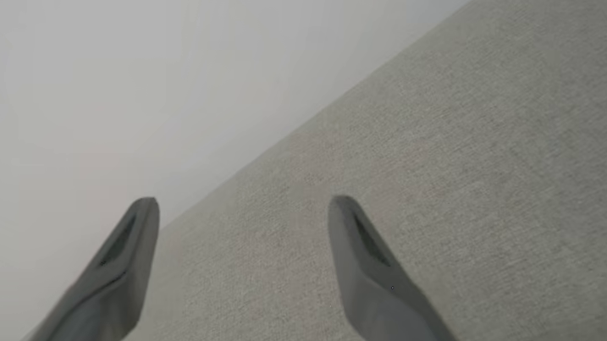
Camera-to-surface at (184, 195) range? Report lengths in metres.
Roughly 0.603 metres.
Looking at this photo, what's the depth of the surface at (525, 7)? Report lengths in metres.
The camera is 0.322 metres from the surface at (525, 7).
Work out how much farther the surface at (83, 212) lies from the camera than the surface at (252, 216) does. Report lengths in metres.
The surface at (83, 212) is 0.206 metres farther back.
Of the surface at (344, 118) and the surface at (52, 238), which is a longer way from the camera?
Looks like the surface at (52, 238).
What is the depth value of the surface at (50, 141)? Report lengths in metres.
Maybe 0.511 metres.
